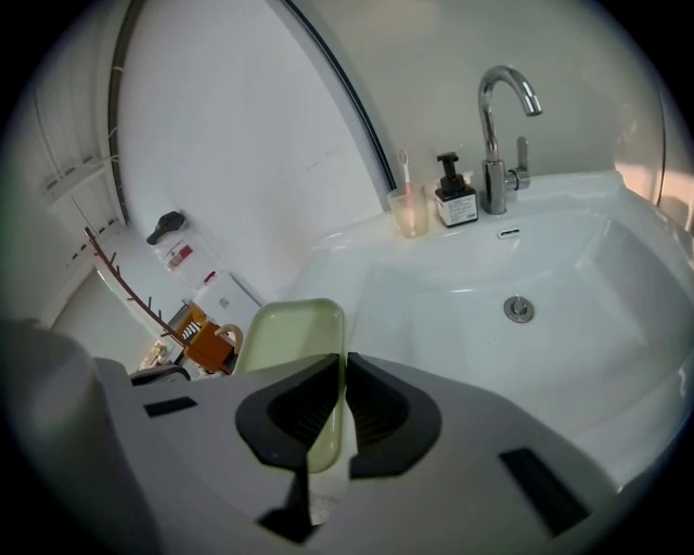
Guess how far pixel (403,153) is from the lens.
293 millimeters
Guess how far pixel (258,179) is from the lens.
451 millimeters
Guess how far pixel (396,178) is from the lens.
444 millimeters
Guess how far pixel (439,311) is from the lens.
297 millimeters
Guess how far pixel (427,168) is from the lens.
400 millimeters
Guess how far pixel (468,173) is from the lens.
362 millimeters
